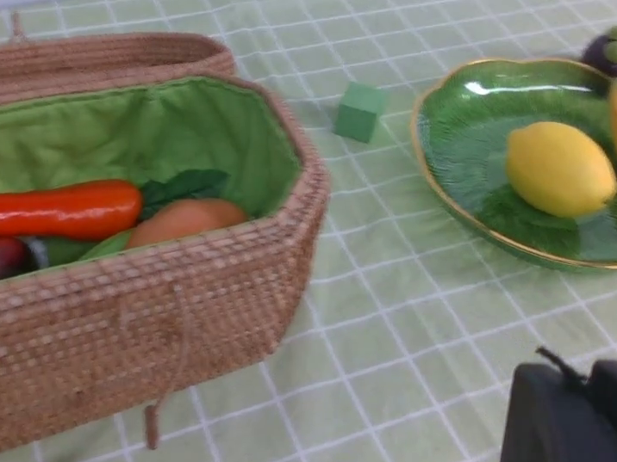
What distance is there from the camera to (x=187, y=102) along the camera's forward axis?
522 millimetres

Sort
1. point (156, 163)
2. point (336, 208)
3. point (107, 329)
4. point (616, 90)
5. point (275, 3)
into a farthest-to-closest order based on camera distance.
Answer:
point (275, 3) → point (616, 90) → point (336, 208) → point (156, 163) → point (107, 329)

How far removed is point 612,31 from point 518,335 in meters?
0.34

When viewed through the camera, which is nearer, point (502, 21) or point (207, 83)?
point (207, 83)

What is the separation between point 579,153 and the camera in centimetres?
60.2

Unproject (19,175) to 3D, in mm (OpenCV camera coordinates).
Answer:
(-197, -38, 522)

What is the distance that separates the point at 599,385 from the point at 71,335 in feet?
1.16

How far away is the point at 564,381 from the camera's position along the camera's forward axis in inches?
4.29

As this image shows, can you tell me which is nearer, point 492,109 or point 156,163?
point 156,163

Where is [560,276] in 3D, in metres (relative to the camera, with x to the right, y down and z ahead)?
(0.188, 0.034, 0.595)

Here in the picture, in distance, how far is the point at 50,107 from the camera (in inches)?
19.41

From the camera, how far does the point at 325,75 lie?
2.404ft

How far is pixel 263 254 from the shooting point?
431 mm

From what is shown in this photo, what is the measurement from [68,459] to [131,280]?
126 millimetres

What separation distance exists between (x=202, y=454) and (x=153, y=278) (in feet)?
0.40

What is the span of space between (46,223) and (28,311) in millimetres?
124

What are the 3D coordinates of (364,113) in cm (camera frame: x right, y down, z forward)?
(4.7, -9.9, 65.2)

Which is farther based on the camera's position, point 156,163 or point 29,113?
point 156,163

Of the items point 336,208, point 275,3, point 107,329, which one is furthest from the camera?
point 275,3

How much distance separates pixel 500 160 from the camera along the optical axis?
67.4cm

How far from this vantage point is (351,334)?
0.54 meters

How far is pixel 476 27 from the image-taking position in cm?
81.4

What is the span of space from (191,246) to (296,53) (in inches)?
15.05
